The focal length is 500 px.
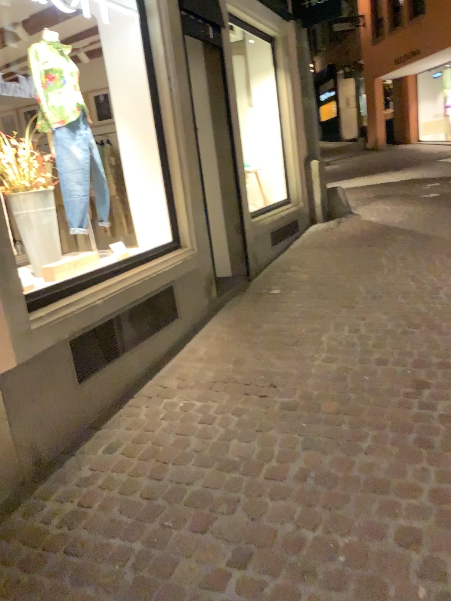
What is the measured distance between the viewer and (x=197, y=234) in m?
3.88

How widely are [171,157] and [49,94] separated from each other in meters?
0.92

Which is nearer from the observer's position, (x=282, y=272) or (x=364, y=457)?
(x=364, y=457)

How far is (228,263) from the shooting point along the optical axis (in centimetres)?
478

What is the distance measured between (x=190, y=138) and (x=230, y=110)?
1036 mm

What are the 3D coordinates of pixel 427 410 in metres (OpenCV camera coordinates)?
(0.95, 0.55, 2.33)

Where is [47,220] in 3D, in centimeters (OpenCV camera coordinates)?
(-115, -48, 324)

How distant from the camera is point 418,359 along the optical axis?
9.26ft

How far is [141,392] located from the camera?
9.58 feet

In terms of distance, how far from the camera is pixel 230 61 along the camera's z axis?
4.48 m

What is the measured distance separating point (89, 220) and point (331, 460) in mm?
2378

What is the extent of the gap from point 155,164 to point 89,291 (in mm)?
1393

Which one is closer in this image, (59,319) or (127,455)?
(127,455)

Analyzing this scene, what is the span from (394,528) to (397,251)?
3.64m

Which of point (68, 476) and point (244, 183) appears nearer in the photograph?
point (68, 476)

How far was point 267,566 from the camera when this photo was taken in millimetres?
1627

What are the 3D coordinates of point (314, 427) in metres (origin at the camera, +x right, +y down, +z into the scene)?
(0.42, 0.62, 2.33)

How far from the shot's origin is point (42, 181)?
10.5 feet

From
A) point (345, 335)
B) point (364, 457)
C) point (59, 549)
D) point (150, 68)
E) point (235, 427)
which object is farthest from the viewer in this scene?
point (150, 68)

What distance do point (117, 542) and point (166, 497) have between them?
0.86 feet

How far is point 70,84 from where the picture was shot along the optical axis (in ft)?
11.2

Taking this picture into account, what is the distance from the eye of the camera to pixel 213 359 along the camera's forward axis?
3.20m

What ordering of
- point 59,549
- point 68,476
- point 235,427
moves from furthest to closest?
point 235,427
point 68,476
point 59,549
